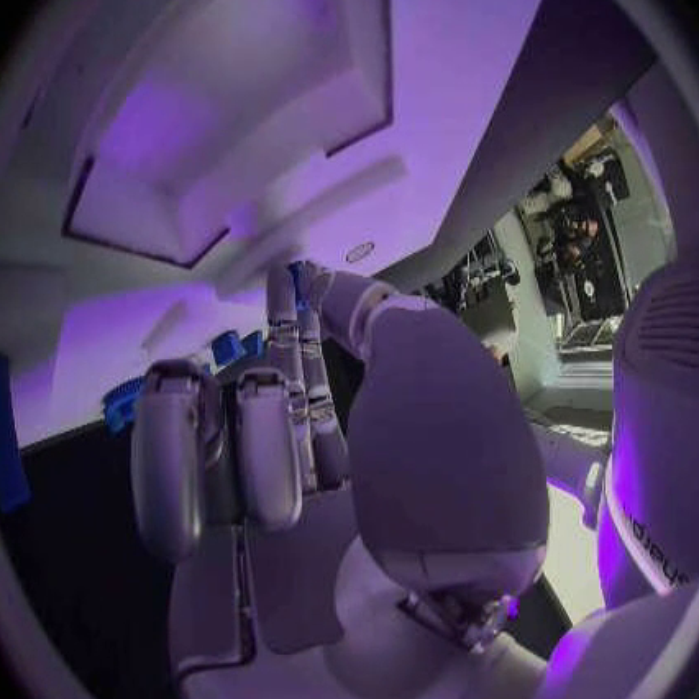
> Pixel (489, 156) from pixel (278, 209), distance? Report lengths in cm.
13.4 cm
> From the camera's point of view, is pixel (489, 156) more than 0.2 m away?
No
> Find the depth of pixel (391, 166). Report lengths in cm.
8.8 cm
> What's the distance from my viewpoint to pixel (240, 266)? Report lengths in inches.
4.1 in
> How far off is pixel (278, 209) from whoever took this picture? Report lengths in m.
0.082 m
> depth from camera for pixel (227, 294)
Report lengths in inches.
4.7 in
